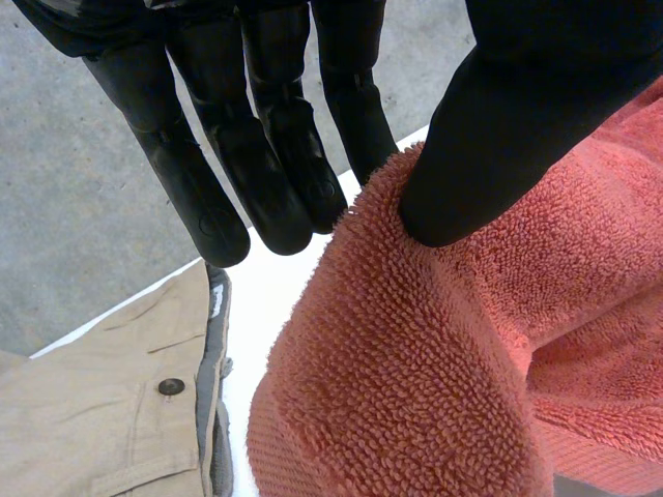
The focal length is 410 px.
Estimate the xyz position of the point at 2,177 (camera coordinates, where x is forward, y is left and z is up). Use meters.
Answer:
(0.534, 0.437, 0.099)

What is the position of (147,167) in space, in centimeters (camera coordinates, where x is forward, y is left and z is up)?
(60.0, 27.4, 12.6)

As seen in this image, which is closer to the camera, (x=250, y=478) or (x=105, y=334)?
(x=250, y=478)

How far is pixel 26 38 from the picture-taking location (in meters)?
0.508

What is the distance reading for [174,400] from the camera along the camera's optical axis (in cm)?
28.2

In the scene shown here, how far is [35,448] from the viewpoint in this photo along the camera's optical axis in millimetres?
247

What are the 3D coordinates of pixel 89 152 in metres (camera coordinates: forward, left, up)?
(0.566, 0.341, 0.140)

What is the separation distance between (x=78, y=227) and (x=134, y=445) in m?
0.451

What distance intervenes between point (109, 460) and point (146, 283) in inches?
17.64

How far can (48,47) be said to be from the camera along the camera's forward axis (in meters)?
0.519

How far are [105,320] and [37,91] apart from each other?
1.025ft

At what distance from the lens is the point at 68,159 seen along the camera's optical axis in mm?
558

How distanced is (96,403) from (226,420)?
0.093 metres

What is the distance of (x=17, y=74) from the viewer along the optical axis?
51.3cm

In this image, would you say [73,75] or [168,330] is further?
[73,75]

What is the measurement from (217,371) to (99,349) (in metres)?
0.152

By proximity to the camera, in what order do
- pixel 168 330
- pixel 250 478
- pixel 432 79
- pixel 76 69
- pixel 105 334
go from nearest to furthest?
pixel 250 478 → pixel 168 330 → pixel 105 334 → pixel 76 69 → pixel 432 79

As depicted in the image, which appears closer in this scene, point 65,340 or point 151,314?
point 151,314

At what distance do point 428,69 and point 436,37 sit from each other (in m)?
0.057

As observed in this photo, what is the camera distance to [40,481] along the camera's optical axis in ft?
0.730

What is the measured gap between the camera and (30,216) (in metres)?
0.557

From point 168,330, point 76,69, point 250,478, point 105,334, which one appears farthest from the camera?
point 76,69

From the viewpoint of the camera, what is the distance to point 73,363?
0.348 meters
